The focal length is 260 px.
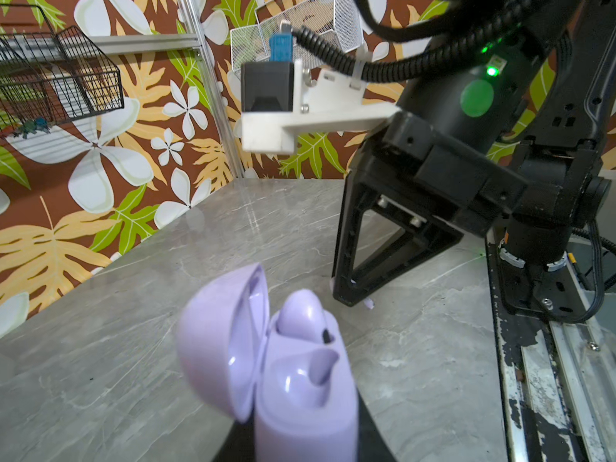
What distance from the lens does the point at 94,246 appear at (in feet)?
1.876

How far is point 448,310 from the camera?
1.083ft

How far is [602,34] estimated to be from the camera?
0.245 meters

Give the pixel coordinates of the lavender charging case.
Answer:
[305,399]

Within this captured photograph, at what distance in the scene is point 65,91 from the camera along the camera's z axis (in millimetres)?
481

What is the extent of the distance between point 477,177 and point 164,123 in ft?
2.565

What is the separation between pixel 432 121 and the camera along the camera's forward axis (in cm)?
13.0

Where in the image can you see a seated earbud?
(303, 316)

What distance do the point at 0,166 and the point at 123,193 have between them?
200 mm

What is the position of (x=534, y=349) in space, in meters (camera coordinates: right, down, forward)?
(0.234, 0.114, 0.276)

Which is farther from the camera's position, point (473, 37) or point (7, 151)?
point (7, 151)

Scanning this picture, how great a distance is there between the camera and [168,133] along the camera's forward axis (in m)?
0.702

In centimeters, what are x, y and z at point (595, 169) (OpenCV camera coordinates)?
(29.1, -5.9, 27.1)

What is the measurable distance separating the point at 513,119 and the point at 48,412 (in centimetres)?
52.0

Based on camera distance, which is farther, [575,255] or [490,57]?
[575,255]

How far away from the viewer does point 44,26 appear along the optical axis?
46.1 cm

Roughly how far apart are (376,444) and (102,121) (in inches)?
29.19

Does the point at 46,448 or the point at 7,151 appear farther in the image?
the point at 7,151

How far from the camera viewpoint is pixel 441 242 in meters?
0.144
